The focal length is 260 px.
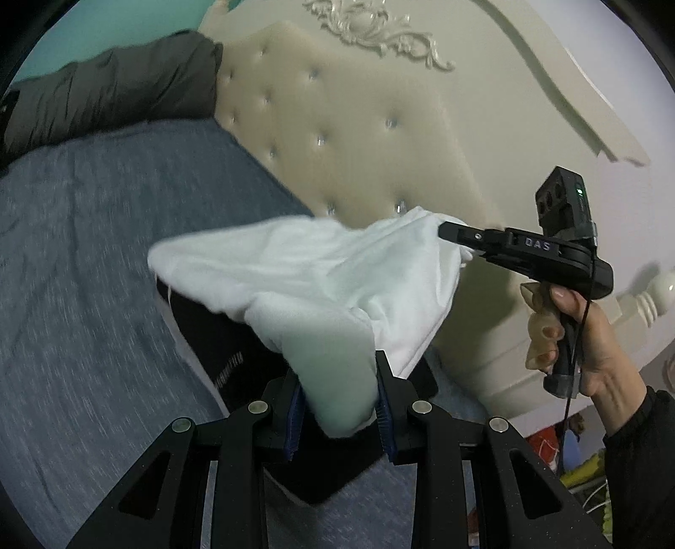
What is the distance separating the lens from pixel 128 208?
32.6cm

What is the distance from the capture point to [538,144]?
0.238 m

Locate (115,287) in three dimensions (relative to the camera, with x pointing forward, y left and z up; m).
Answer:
(0.260, 0.303, -0.003)

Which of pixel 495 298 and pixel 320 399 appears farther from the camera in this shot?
pixel 495 298

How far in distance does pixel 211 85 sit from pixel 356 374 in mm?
762

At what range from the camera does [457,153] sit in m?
0.311

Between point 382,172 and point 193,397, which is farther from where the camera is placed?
point 382,172

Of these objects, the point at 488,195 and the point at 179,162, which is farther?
the point at 179,162

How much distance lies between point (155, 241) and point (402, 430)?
0.410m

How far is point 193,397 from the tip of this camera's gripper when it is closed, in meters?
0.216

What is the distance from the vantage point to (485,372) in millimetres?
429

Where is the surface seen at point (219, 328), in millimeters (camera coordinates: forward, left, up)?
(219, 107, -39)

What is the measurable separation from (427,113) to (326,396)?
39.2cm

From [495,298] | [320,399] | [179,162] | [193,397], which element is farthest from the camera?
[179,162]

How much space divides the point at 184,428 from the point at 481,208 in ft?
1.313

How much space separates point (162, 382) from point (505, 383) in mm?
562

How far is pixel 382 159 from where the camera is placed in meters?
0.379

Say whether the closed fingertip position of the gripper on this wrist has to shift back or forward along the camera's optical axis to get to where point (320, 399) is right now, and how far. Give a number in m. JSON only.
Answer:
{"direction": "back", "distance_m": 0.035}

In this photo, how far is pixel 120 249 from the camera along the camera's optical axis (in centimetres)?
28.8

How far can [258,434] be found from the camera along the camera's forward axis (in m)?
0.068

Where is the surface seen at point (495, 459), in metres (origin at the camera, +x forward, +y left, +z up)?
(0.049, -0.043, -0.047)

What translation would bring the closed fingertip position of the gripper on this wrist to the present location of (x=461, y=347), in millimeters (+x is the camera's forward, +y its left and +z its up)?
(308, -234, -81)

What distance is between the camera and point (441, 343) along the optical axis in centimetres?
45.6

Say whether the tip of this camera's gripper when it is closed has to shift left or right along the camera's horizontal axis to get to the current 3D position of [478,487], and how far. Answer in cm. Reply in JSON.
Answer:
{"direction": "right", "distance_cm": 4.3}

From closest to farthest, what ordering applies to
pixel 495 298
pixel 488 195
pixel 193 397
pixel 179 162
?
pixel 193 397 < pixel 488 195 < pixel 495 298 < pixel 179 162

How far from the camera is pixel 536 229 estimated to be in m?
0.290

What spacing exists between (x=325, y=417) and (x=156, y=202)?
1.494 ft
